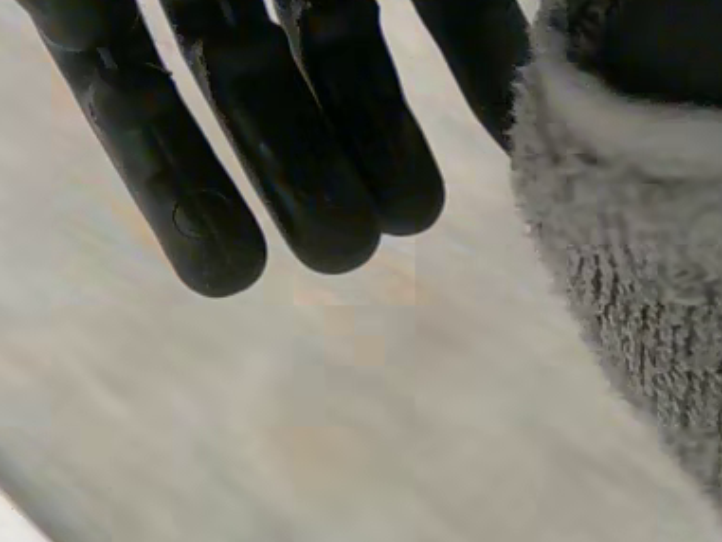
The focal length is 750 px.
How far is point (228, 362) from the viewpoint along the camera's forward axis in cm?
57.3

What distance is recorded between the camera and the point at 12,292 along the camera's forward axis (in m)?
0.612

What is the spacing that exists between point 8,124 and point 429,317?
0.384 m

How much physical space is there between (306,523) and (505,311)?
213mm

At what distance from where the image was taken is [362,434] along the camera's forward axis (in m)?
0.547

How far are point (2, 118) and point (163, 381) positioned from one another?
0.263m

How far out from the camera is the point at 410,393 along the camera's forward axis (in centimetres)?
54.6

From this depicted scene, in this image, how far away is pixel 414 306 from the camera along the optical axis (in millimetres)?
556

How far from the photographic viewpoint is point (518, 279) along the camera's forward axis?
1.791 feet

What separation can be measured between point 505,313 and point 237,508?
0.244m

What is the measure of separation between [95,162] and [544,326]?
38.0cm

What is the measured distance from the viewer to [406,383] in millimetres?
548

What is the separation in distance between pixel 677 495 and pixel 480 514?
139mm

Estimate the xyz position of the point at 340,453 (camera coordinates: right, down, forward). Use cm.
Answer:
(-1.5, 13.5, 54.8)

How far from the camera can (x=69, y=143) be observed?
62.4cm

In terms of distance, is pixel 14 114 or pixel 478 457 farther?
pixel 14 114

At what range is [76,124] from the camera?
62.6 centimetres

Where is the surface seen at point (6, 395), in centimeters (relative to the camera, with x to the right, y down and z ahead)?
(-27.6, 9.7, 59.9)

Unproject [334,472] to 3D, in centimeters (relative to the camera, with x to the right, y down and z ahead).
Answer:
(-1.9, 14.8, 54.6)
